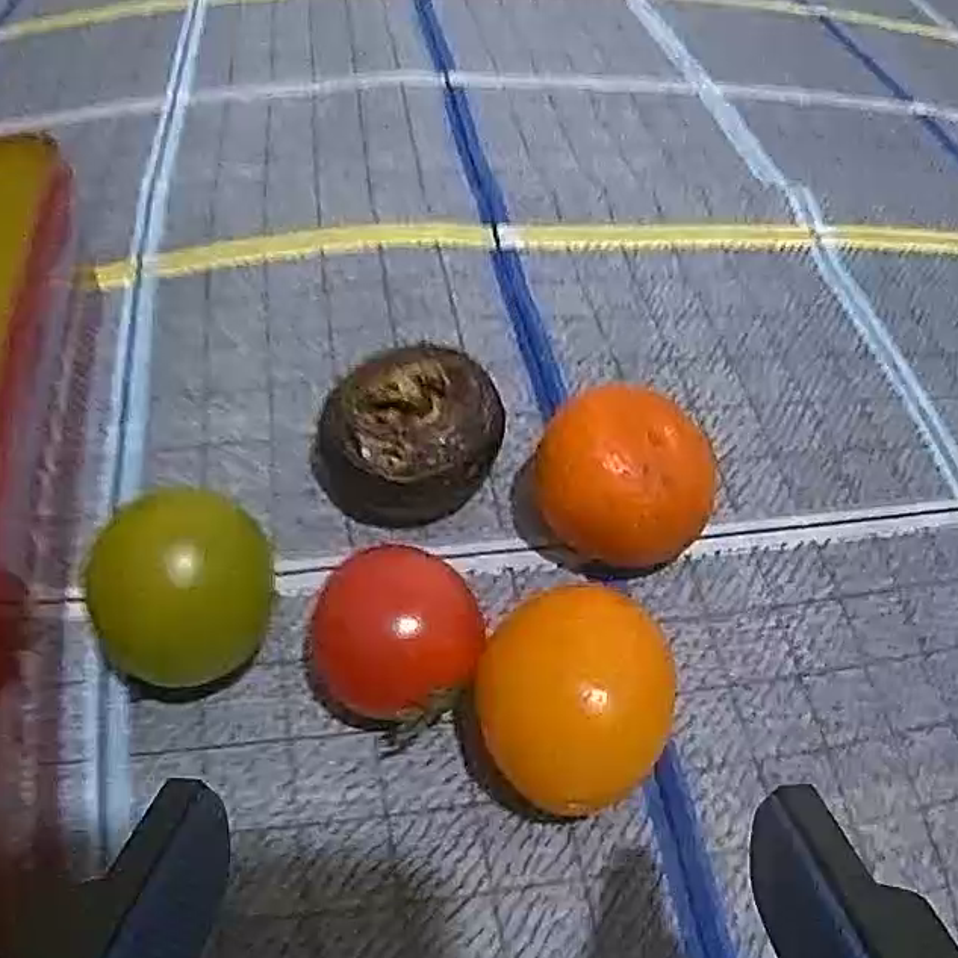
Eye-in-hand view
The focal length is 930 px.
> Find the distance between the green tomato at <182, 594> and the camera.
Options: 70.5 centimetres | 15.2 centimetres | 42.3 centimetres | 25.4 centimetres
15.2 centimetres
> Edge to edge, how wide is the orange fruit at <577, 669>?
Options: 1.6 centimetres | 7.3 centimetres | 3.4 centimetres | 0.7 centimetres
3.4 centimetres
> What width must the gripper clear to close on the red tomato at <392, 642>?
Options: 0.7 centimetres | 1.5 centimetres | 3.0 centimetres
3.0 centimetres
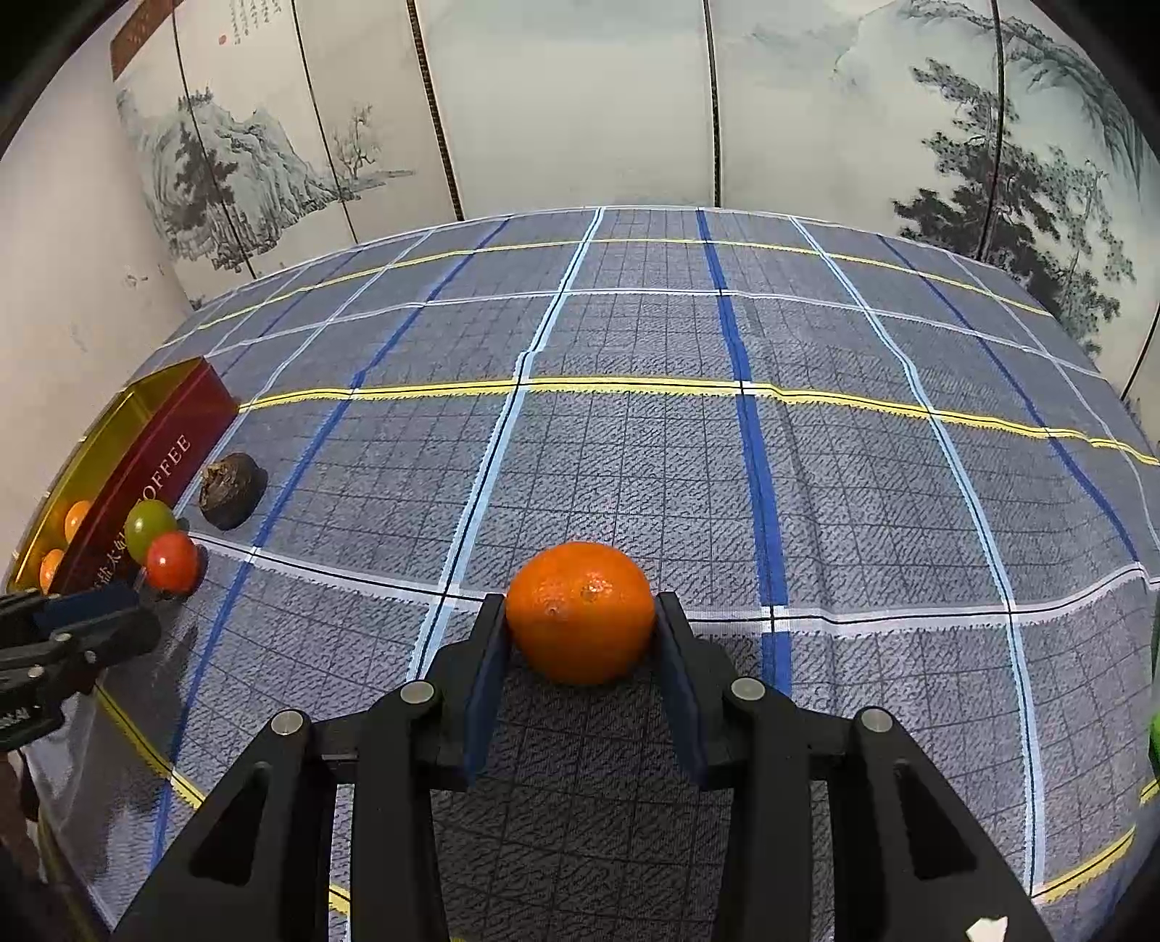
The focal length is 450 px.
> Find the distance between the orange at <581, 613> and the camera.
Options: 37.7 centimetres | 9.9 centimetres | 73.4 centimetres | 19.3 centimetres
9.9 centimetres
> Edge to edge, how wide is the orange at <581, 613>?
Options: 7.4 centimetres | 1.7 centimetres | 3.6 centimetres | 15.1 centimetres
3.6 centimetres
